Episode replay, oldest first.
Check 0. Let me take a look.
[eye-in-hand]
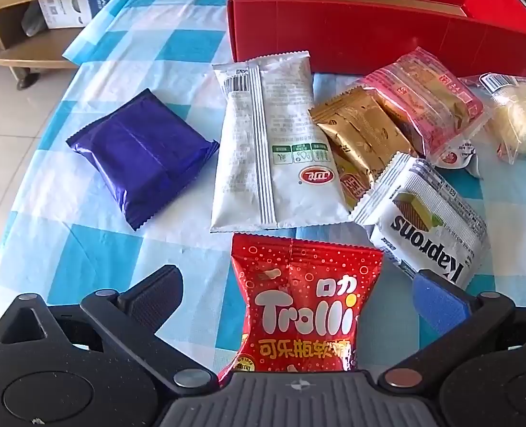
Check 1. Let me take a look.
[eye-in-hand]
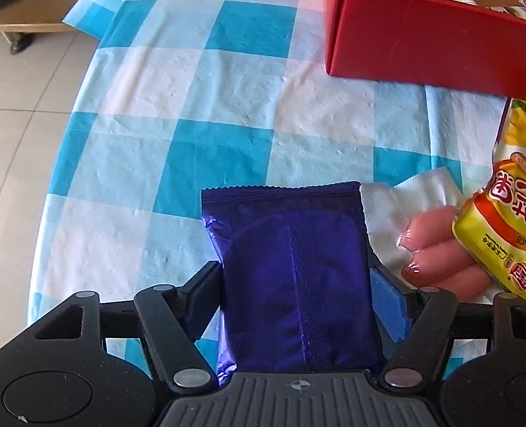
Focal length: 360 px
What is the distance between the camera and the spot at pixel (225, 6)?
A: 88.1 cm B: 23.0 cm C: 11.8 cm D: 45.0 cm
B: 23.0 cm
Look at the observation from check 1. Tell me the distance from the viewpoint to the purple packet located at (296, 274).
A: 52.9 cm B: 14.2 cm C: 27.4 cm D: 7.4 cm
B: 14.2 cm
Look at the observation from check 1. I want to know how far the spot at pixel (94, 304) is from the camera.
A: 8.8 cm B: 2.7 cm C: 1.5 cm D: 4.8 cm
A: 8.8 cm
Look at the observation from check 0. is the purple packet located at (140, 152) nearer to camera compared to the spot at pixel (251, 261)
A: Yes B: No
B: No
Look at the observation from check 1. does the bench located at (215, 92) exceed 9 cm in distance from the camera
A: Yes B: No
A: Yes
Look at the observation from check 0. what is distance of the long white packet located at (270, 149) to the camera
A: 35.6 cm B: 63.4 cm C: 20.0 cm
C: 20.0 cm
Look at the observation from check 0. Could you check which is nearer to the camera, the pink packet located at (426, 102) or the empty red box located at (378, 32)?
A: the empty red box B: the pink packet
B: the pink packet
